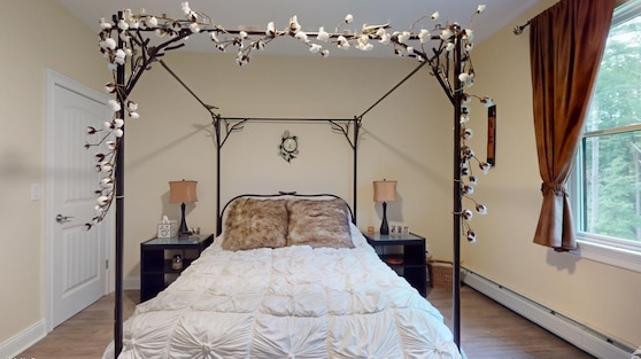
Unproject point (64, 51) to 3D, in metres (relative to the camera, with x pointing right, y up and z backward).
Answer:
(-2.22, 1.12, -2.47)

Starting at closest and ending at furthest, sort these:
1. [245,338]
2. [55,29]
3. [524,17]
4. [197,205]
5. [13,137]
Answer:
[245,338], [13,137], [55,29], [524,17], [197,205]

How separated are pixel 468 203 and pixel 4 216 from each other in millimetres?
4290

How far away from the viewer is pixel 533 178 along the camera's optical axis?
269 cm

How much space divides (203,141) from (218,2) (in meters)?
1.50

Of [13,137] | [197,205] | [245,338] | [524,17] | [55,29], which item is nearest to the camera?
[245,338]

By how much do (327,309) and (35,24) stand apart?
2.95m

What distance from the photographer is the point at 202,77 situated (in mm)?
3406

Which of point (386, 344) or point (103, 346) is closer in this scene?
point (386, 344)

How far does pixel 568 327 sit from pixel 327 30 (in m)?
3.19

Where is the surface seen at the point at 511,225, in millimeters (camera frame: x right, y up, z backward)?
(1808, -435, -2951)

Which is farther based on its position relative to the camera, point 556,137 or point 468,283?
point 468,283

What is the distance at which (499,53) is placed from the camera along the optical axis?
10.2 feet

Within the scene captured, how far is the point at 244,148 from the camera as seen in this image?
11.4 ft

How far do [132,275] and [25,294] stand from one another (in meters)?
1.18

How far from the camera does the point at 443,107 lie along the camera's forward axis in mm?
3784

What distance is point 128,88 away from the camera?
4.36 ft

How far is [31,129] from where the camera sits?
2.13 m

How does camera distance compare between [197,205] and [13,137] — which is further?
[197,205]

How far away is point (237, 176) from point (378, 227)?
1.79 m

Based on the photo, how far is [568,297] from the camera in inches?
94.3

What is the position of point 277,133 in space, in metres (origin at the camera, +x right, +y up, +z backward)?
(-0.52, 0.54, -3.50)

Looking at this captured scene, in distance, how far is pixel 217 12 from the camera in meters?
2.59
